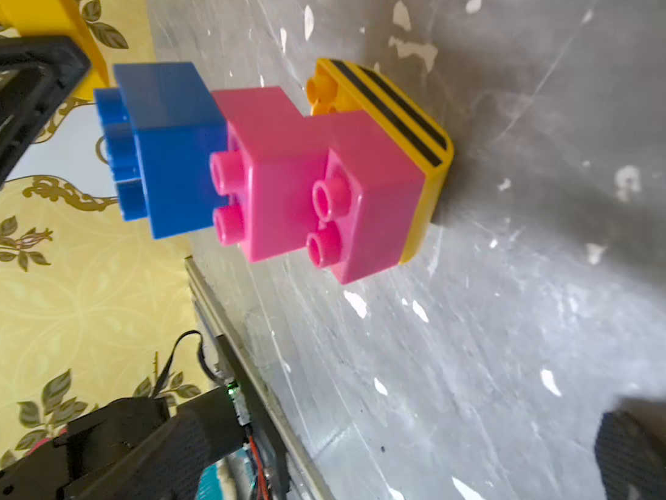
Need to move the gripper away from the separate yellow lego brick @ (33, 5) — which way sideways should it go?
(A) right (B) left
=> A
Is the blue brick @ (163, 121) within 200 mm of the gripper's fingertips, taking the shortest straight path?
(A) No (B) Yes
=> B
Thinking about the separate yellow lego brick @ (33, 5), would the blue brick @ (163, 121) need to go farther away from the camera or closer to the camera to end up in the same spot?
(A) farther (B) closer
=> A
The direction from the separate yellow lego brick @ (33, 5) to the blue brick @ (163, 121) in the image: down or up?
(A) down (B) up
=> A
